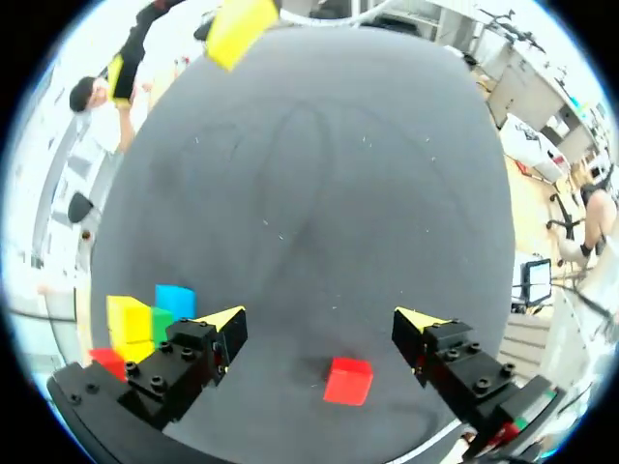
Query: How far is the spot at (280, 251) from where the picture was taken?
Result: 18.1 cm
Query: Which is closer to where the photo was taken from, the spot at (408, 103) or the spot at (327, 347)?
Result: the spot at (327, 347)
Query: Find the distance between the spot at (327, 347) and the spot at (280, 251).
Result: 9.5 cm
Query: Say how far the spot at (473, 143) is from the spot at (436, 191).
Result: 10.8 cm
